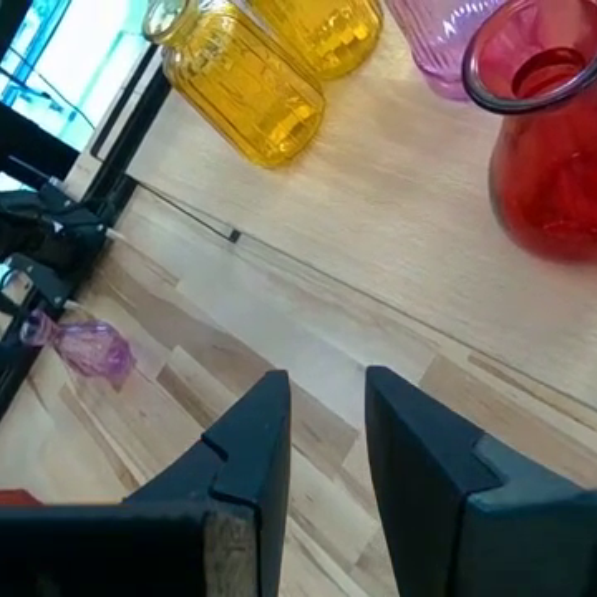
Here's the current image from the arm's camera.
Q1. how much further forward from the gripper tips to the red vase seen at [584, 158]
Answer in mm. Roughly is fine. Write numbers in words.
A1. seventy-eight millimetres

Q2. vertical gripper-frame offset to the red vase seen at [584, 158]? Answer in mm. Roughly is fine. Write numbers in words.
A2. up: thirty-eight millimetres

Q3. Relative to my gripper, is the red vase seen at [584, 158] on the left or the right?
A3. right

